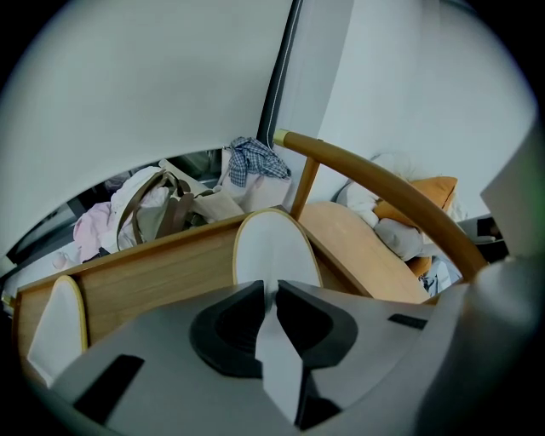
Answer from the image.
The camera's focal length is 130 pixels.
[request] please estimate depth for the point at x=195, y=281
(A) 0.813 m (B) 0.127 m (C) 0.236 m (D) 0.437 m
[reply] B
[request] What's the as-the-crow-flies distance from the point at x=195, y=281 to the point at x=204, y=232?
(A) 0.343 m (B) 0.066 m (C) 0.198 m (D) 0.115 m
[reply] B
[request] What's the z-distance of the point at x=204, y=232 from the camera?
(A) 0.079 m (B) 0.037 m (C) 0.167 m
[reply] C
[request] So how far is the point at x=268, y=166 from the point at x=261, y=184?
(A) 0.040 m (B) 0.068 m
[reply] B
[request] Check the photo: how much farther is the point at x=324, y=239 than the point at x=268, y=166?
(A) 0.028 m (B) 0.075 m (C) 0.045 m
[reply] B
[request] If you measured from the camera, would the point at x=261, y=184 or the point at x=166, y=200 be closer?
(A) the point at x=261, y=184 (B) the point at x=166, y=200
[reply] B
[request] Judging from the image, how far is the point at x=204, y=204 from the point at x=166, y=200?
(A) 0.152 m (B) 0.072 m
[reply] A
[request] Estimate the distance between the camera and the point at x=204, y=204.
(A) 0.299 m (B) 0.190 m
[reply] A
